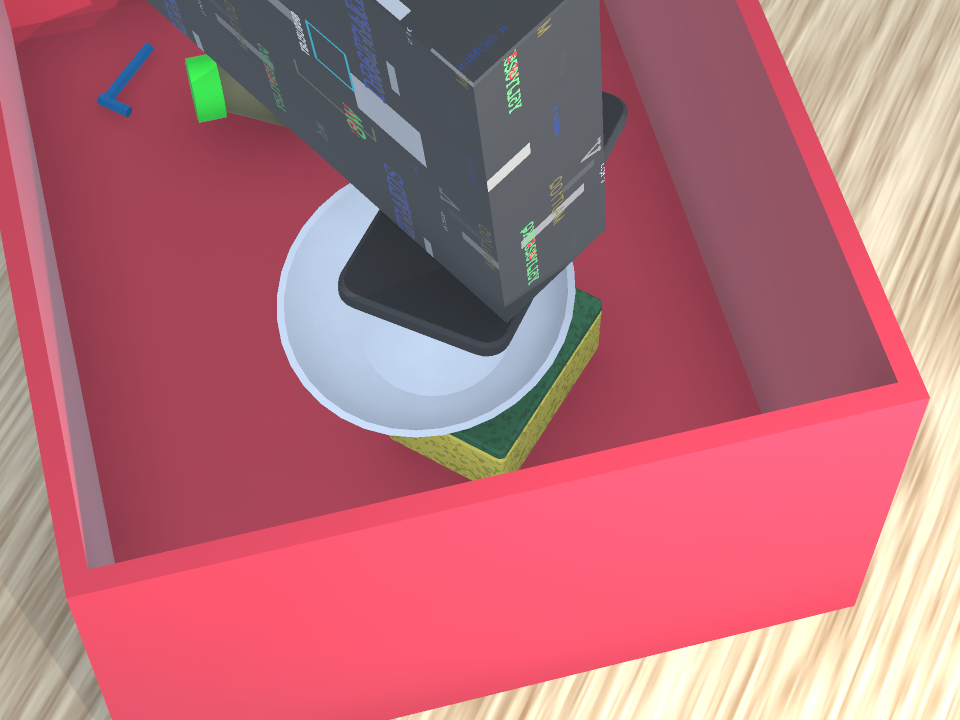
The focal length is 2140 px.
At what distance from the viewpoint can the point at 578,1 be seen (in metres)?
0.669

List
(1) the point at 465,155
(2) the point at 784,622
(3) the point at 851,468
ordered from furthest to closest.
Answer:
(2) the point at 784,622 > (3) the point at 851,468 > (1) the point at 465,155

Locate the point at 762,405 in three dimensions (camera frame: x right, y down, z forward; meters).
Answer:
(0.122, 0.020, 0.925)

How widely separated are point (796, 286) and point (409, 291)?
151 mm

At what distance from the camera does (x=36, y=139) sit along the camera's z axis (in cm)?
100.4

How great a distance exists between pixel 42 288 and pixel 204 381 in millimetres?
141

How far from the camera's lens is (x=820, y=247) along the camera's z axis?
0.795 m

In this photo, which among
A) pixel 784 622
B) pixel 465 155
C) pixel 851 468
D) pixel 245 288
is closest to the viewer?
pixel 465 155

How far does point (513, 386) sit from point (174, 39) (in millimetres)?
287

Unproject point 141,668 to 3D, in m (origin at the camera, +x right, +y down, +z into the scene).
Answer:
(-0.120, 0.109, 0.758)

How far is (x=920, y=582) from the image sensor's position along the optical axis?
2.921ft

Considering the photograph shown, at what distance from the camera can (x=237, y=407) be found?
3.048 feet

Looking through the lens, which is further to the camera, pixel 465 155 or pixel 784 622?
pixel 784 622

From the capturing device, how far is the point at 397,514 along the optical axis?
2.346ft

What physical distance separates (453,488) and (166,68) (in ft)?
1.258

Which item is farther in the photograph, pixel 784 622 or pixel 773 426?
pixel 784 622

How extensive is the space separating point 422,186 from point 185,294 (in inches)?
8.54

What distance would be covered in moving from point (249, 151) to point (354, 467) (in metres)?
0.176

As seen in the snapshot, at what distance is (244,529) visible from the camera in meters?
0.898

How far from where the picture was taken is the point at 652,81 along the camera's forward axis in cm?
99.0

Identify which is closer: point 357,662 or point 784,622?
point 357,662

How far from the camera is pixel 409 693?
84.0 cm

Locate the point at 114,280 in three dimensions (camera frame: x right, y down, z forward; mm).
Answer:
(-164, -36, 963)
